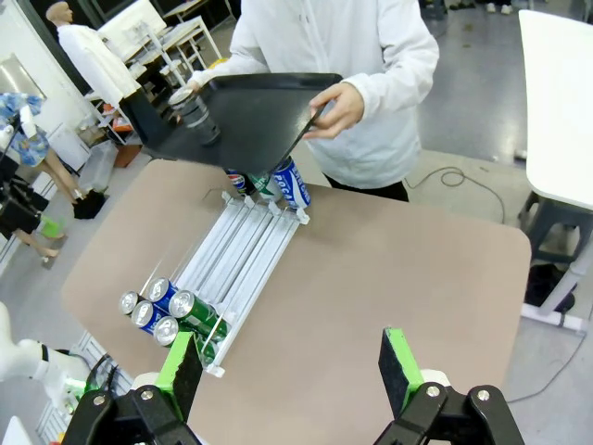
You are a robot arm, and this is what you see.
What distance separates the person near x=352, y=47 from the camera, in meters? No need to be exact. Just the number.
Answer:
0.6
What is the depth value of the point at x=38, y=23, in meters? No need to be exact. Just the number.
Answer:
2.5
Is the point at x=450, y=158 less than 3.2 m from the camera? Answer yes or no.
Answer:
Yes.
